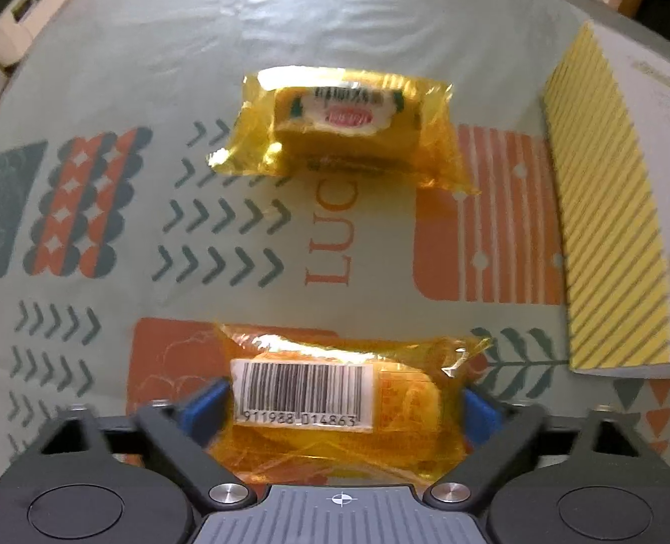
Need depth of the surface at (251,12) from the camera. A rough figure will do.
About 22 cm.
Can you tell me which is farther away, the surface at (548,425) or the surface at (373,174)?
The surface at (373,174).
From the camera's viewpoint, is the surface at (269,17) closer in than the surface at (393,212)? (yes/no)
No.
